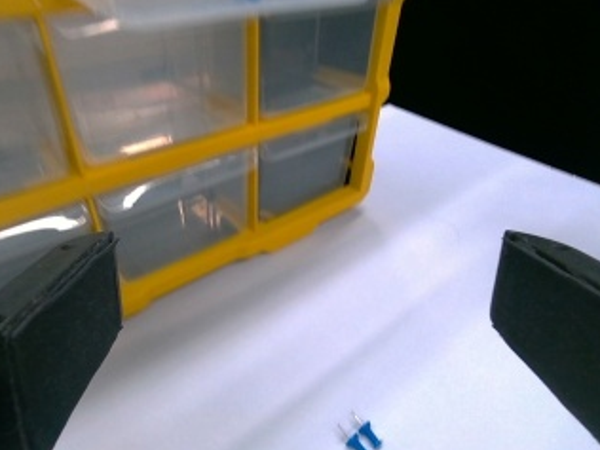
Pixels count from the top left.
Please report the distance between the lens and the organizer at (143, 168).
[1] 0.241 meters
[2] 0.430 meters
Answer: 1
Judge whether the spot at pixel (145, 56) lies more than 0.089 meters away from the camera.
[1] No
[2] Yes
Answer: 2
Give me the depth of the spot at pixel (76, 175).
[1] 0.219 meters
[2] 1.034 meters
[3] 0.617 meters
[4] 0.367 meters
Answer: 1
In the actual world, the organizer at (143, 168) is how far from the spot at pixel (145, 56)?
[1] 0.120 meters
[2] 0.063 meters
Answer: 2
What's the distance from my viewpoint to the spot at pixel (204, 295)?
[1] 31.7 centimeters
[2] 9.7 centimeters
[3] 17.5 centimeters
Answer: 1
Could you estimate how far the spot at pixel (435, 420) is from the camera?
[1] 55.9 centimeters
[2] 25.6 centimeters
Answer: 2
